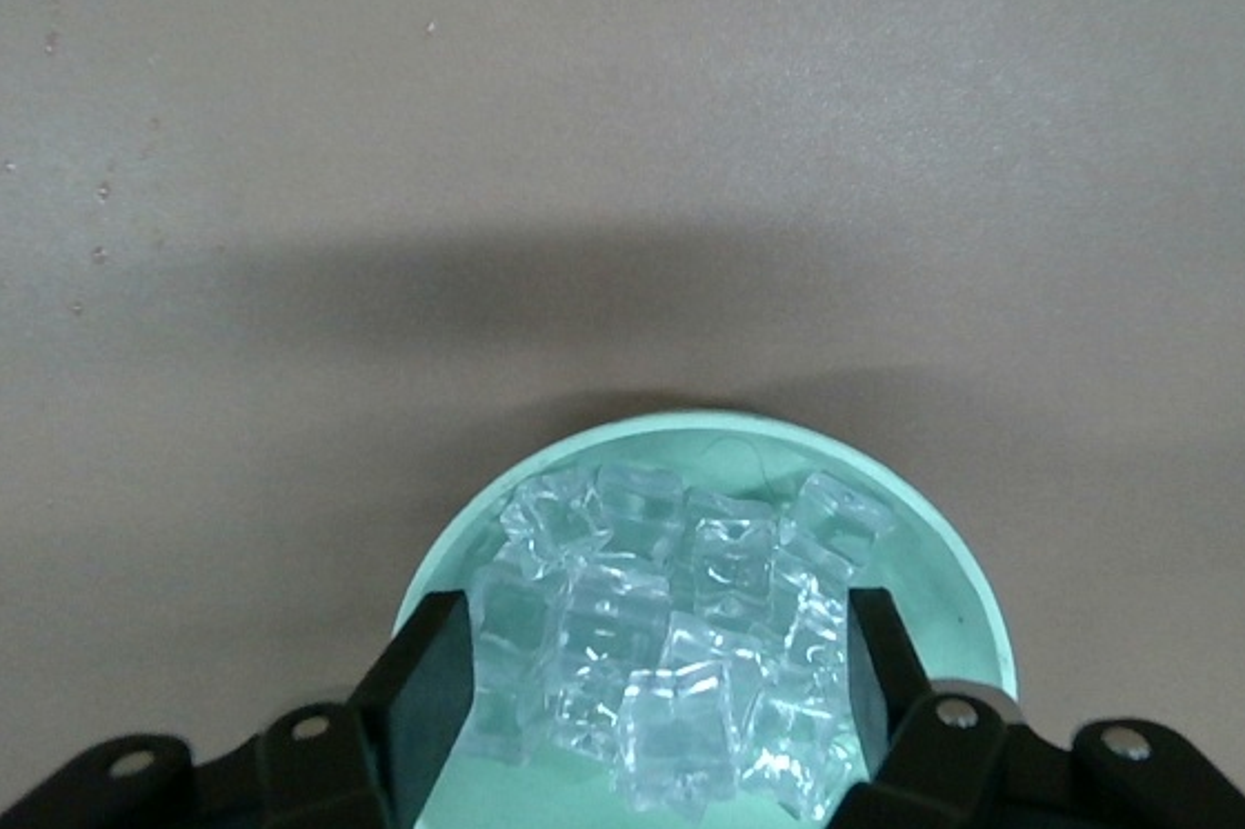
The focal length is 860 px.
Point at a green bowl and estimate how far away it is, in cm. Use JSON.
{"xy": [554, 796], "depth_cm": 21.4}
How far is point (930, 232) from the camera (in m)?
0.223
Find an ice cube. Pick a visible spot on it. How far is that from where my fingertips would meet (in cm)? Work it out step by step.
Where the fingertips would meet: pixel (657, 623), depth: about 16.4 cm
Ice cube: pixel (672, 730), depth: about 21.7 cm
Forward = object depth - fingertip depth = 21.7 - 16.4 = 5.3 cm
Right of the fingertips: about 0.0 cm
Down from the fingertips: about 4.7 cm
Total distance = sqrt(forward^2 + right^2 + down^2) = sqrt(5.3^2 + 0.0^2 + 4.7^2) = 7.1 cm
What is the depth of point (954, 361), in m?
0.228
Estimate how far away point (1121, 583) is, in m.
0.236
